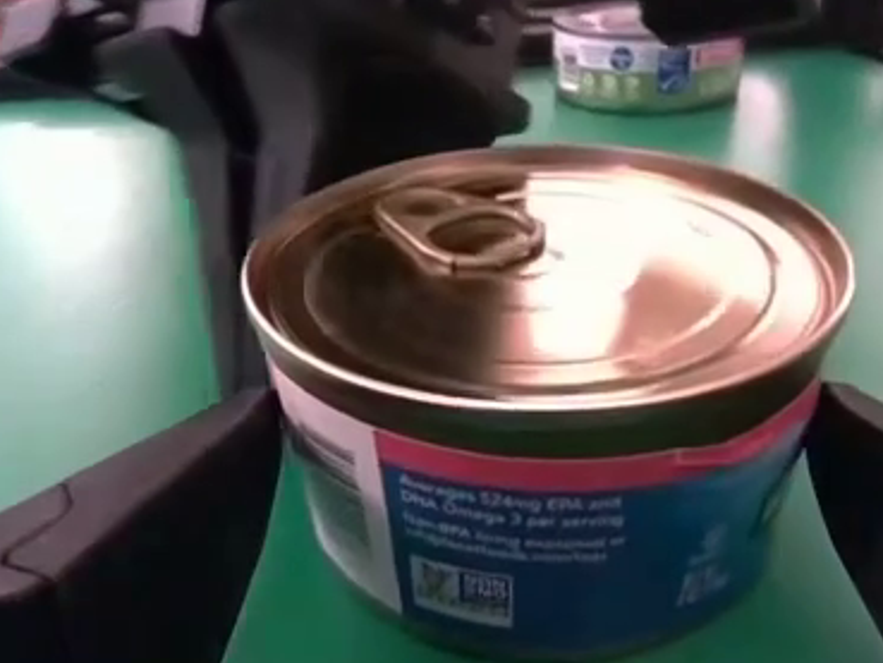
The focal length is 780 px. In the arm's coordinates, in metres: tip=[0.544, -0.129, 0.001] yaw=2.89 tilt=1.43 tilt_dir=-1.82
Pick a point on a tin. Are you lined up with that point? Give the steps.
Tin: pixel (549, 312)
Going straight down, the gripper lands at: (553, 427)
Offset right in the picture ~ 0.000 m
Offset up in the picture ~ 0.002 m
Picture right, in the arm's axes = (cos(yaw), sin(yaw)) = (cos(2.89), sin(2.89)) = (-0.969, 0.249)
Picture up, in the arm's axes = (-sin(yaw), cos(yaw)) = (-0.249, -0.969)
Move = offset right * picture right + offset up * picture up = 0.000 * (-0.969, 0.249) + 0.002 * (-0.249, -0.969) = (0.000, -0.002) m
New position = tip + move = (0.544, -0.129) + (0.000, -0.002) = (0.544, -0.131) m
Distance to move = sqrt(0.000**2 + (-0.002)**2) = 0.002 m
Lined up (within 0.02 m)? 0.002 < 0.02, so yes
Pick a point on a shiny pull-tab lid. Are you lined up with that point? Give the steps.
Shiny pull-tab lid: pixel (458, 233)
Going straight down, the gripper lands at: (553, 427)
Offset right in the picture ~ -0.014 m
Offset up in the picture ~ 0.024 m
Picture right, in the arm's axes = (cos(yaw), sin(yaw)) = (cos(2.89), sin(2.89)) = (-0.969, 0.249)
Picture up, in the arm's axes = (-sin(yaw), cos(yaw)) = (-0.249, -0.969)
Move = offset right * picture right + offset up * picture up = -0.014 * (-0.969, 0.249) + 0.024 * (-0.249, -0.969) = (0.008, -0.027) m
New position = tip + move = (0.544, -0.129) + (0.008, -0.027) = (0.552, -0.156) m
Distance to move = sqrt(0.008**2 + (-0.027)**2) = 0.028 m
Lined up (within 0.02 m)? 0.028 >= 0.02, so no
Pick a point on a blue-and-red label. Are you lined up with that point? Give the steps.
Blue-and-red label: pixel (558, 558)
Going straight down, the gripper lands at: (553, 427)
Offset right in the picture ~ -0.002 m
Offset up in the picture ~ -0.021 m
Picture right, in the arm's axes = (cos(yaw), sin(yaw)) = (cos(2.89), sin(2.89)) = (-0.969, 0.249)
Picture up, in the arm's axes = (-sin(yaw), cos(yaw)) = (-0.249, -0.969)
Move = offset right * picture right + offset up * picture up = -0.002 * (-0.969, 0.249) + (-0.021) * (-0.249, -0.969) = (0.007, 0.020) m
New position = tip + move = (0.544, -0.129) + (0.007, 0.020) = (0.551, -0.109) m
Distance to move = sqrt(0.007**2 + 0.020**2) = 0.021 m
Lined up (within 0.02 m)? 0.021 >= 0.02, so no
